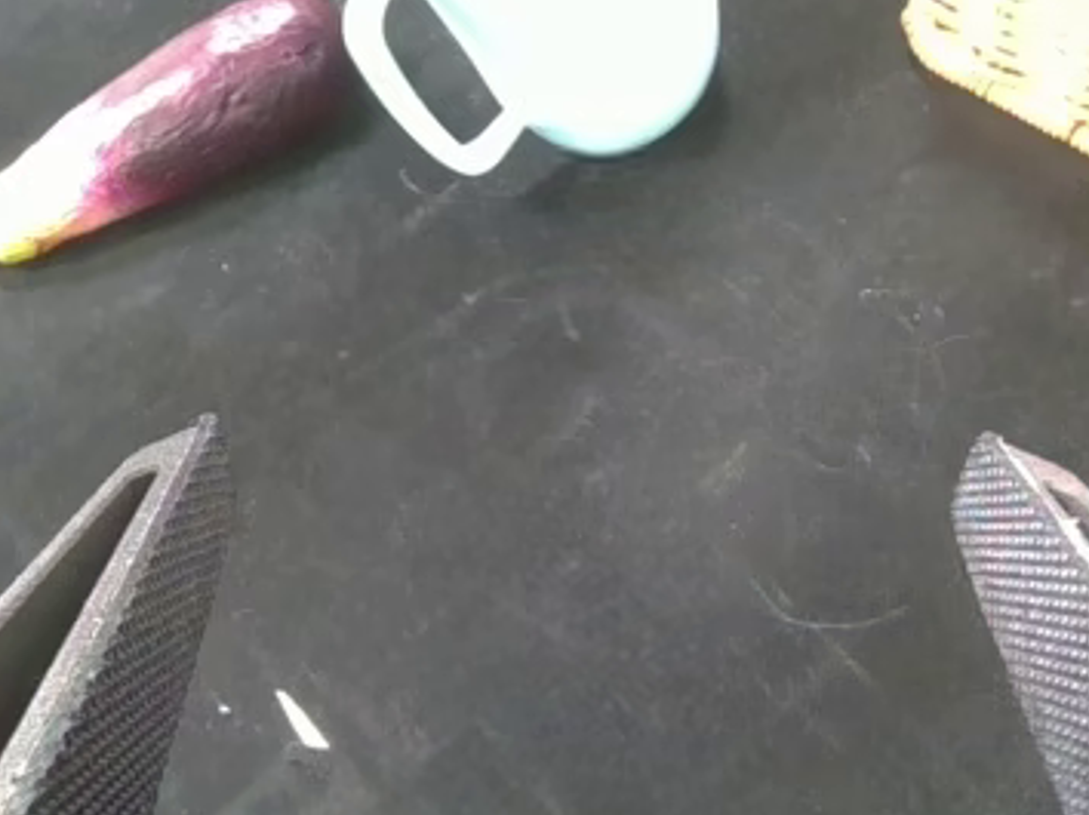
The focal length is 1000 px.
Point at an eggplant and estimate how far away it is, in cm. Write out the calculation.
Location: (241, 87)
Edges: (115, 82), (167, 197)
Size in the image = √((167 - 115)² + (197 - 82)²) = 126 px
Real size ≈ 4.1 cm
Depth = focal length · real size / size in the image = 1000 · 4.1 / 126 = 32.5 cm
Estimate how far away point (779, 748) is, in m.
0.238
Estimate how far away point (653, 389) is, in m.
0.281
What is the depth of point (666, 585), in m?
0.259
